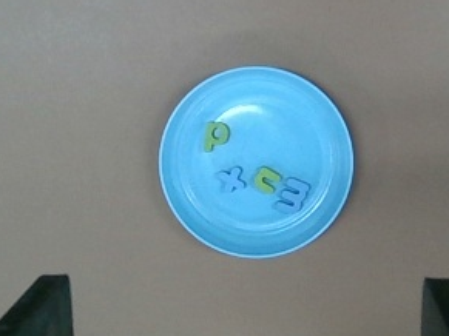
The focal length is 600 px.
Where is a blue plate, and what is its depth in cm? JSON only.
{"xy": [256, 157], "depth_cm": 63.3}
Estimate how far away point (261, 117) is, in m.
0.632
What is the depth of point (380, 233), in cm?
64.4
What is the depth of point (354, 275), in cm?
64.7
